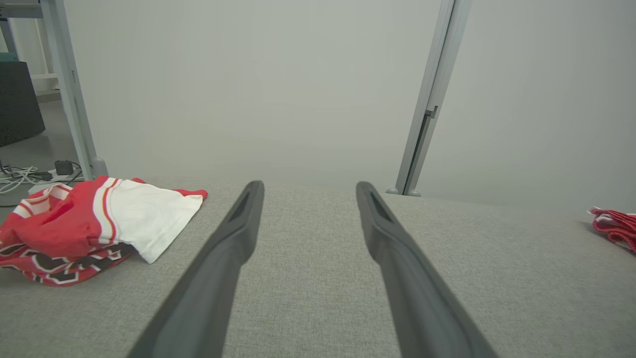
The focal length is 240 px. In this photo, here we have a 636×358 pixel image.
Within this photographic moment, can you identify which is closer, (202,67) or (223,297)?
(223,297)

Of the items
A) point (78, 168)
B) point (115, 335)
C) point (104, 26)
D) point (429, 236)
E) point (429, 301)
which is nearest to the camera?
point (429, 301)

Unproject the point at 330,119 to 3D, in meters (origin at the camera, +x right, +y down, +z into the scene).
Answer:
(0.034, -0.149, 0.686)

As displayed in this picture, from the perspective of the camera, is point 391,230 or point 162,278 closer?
point 391,230

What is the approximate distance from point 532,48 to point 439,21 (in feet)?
0.820

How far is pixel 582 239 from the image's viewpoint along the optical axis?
375 mm

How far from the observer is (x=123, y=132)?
730 millimetres

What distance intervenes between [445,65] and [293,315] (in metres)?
0.672

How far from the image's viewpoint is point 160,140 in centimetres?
73.4

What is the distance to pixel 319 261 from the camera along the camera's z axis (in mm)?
277

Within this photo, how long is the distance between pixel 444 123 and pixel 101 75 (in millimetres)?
977

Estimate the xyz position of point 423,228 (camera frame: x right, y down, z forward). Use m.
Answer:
(0.154, 0.083, 0.356)

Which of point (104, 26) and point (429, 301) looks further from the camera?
point (104, 26)

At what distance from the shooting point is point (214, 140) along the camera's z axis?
2.386 ft

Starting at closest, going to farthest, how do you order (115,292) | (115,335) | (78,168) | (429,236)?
(115,335)
(115,292)
(429,236)
(78,168)

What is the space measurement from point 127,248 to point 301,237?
19.3 cm

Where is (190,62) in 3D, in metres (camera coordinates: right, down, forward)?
(-0.341, -0.293, 0.641)

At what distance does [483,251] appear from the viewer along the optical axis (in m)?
0.318

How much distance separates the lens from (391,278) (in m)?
0.070

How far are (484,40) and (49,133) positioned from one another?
93.76 inches

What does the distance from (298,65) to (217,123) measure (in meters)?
0.287

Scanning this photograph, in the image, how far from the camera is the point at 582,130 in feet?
2.151

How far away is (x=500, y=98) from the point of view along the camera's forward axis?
63.9 cm
